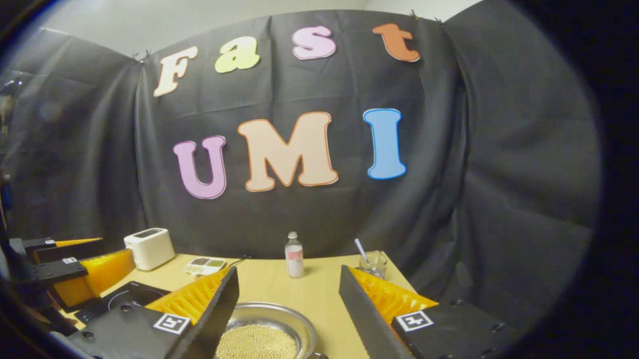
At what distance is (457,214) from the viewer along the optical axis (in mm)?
832

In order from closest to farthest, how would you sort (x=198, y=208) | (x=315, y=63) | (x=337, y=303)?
(x=337, y=303)
(x=315, y=63)
(x=198, y=208)

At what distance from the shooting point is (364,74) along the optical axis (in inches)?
29.78

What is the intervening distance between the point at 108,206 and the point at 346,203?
1090 mm

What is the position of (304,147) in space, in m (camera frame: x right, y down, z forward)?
(-0.057, -0.140, 0.801)

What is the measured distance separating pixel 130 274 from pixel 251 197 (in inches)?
26.14

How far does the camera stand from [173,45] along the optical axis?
771 millimetres

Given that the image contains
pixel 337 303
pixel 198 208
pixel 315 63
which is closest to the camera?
pixel 337 303

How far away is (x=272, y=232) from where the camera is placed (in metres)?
0.862

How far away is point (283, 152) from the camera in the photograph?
0.807 metres

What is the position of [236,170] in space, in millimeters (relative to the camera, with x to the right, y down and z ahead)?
(-344, -44, 826)

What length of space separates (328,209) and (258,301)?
47.7 cm

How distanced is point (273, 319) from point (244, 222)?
1.773 feet

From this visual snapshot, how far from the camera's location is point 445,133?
0.772 m

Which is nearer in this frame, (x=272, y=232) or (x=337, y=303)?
(x=337, y=303)

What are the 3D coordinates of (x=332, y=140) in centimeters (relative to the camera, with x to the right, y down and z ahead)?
(5.4, -16.8, 80.0)

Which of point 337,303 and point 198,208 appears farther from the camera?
point 198,208

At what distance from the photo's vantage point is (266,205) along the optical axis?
84.5 cm

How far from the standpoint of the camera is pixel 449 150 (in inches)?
31.63

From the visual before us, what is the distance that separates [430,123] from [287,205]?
71.8 centimetres

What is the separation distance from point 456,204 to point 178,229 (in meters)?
1.358

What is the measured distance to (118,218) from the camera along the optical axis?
2.092 ft

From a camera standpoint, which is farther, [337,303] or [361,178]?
[361,178]
